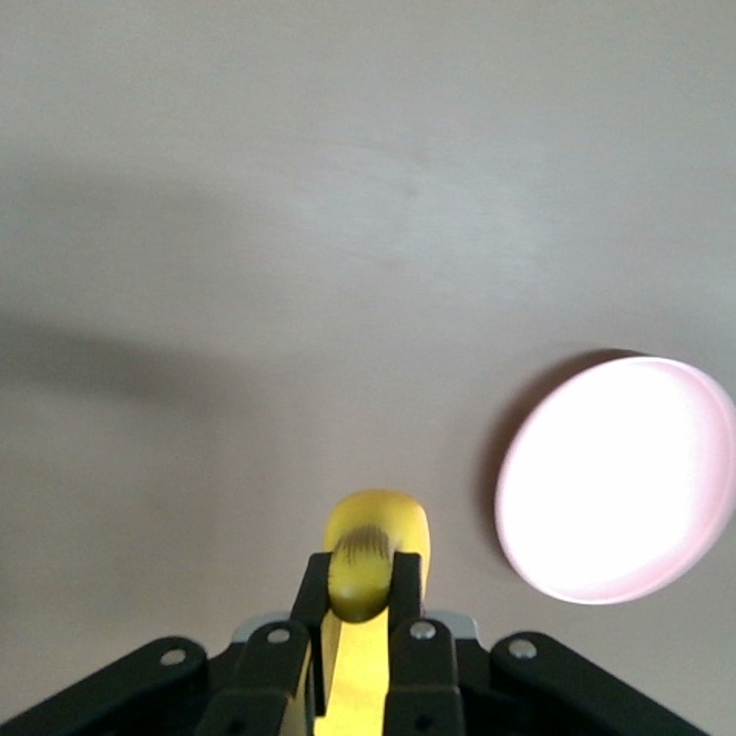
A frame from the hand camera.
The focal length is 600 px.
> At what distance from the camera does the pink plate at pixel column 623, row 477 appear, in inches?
17.4 in
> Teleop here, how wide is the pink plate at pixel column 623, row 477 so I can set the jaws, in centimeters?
20.1 cm
